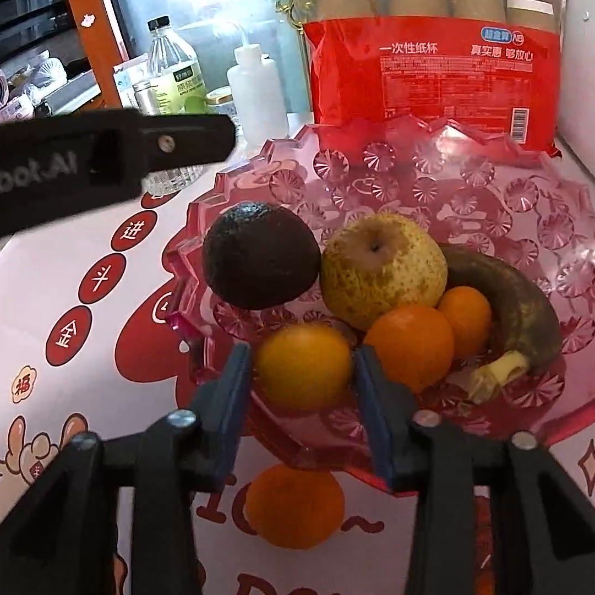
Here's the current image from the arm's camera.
If a scanner moves across this frame right to left, which of the speckled yellow round pear or the avocado gets scanned earlier? the speckled yellow round pear
To move the view from the avocado over to the browned banana, should the frame pan left or right? right
If I drag the yellow-orange mandarin at pixel 303,365 straight toward the browned banana, which way does it move in the image, left or right? right
